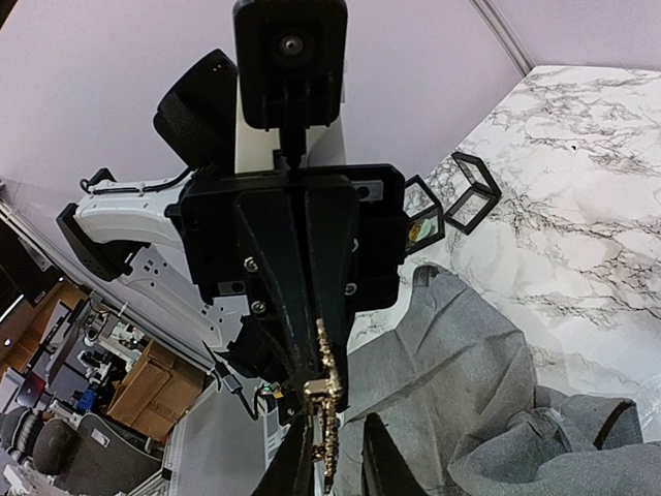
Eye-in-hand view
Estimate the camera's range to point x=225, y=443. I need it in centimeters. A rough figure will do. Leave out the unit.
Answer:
60
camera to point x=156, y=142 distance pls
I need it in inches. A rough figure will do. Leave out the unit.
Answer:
22
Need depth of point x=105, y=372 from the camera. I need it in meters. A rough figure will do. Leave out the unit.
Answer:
2.91
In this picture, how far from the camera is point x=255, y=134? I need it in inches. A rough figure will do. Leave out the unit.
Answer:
6
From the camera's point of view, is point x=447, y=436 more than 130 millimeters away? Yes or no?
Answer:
Yes
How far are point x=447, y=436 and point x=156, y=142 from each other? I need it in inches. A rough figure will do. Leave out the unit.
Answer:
25
